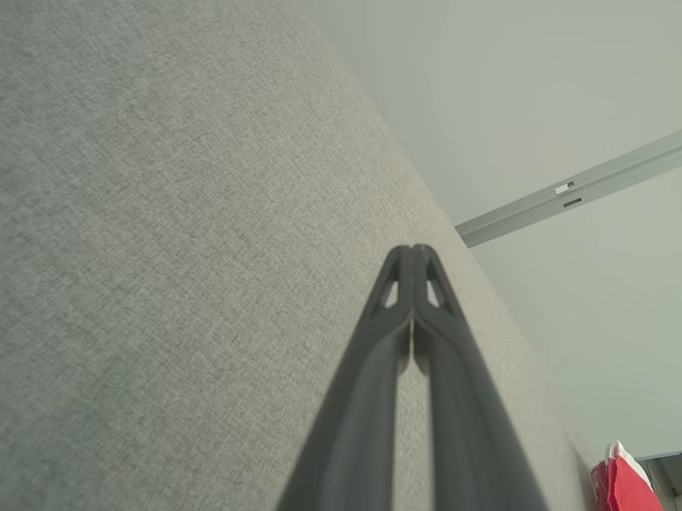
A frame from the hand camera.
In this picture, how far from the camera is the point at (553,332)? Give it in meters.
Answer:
0.914
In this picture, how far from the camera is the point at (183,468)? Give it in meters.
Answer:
0.152
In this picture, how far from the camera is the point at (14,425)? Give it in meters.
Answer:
0.125
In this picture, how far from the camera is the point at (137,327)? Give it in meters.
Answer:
0.155
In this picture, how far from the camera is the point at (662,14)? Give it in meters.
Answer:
0.482
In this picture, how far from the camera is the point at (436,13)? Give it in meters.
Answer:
0.592
